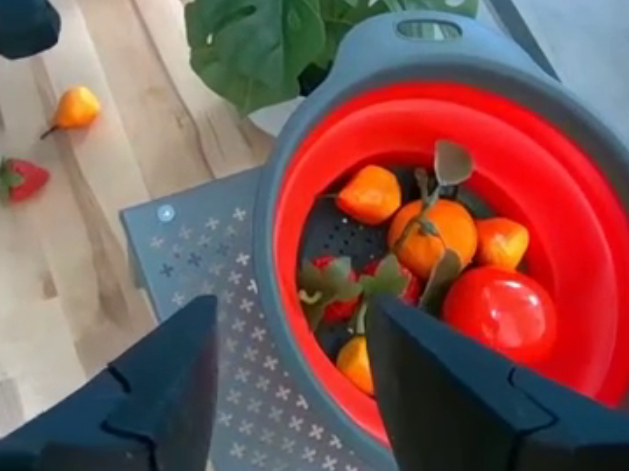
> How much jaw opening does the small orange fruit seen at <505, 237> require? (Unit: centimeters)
2.7 cm
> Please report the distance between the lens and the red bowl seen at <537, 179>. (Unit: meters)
0.300 m
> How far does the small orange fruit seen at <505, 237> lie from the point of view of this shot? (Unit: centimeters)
30.3 cm
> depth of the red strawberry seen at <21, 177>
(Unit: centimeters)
42.7 cm
